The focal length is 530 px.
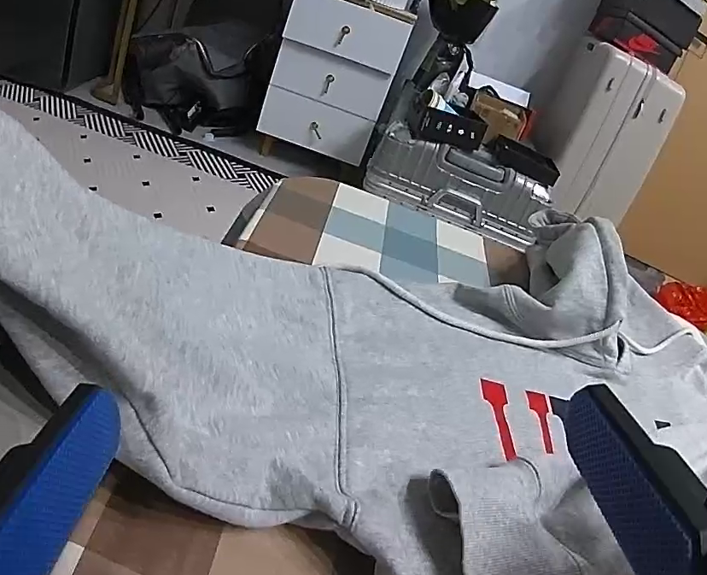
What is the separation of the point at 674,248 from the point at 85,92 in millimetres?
2323

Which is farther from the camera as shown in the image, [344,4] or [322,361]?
[344,4]

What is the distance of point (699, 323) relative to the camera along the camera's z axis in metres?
1.54

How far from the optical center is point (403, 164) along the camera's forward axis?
1.21 metres

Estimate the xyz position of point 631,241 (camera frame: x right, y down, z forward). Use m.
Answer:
(1.137, -0.166, 1.924)

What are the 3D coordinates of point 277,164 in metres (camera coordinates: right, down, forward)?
(-0.223, -0.357, 1.491)

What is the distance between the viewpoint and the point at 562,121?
1402 millimetres

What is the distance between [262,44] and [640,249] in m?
1.65

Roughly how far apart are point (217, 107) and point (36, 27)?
67.8 centimetres

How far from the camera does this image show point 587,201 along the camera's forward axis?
4.563 ft

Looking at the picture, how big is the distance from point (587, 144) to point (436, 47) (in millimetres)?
526

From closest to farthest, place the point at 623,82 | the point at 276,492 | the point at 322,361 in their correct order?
the point at 276,492, the point at 322,361, the point at 623,82

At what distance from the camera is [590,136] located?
128.6 cm

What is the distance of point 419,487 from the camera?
28.3 centimetres

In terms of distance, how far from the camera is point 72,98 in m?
1.41

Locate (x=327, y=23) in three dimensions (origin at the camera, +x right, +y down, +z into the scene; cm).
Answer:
(-6.5, -68.1, 123.7)

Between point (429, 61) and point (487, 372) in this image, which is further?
point (429, 61)

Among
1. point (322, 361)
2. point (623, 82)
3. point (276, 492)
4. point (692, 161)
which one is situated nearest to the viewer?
point (276, 492)

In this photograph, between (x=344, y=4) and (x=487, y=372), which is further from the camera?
(x=344, y=4)

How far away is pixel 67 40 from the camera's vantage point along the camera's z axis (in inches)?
51.09

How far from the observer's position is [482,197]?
4.006ft

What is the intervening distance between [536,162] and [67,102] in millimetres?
1376

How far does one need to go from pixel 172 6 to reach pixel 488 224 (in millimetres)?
1313
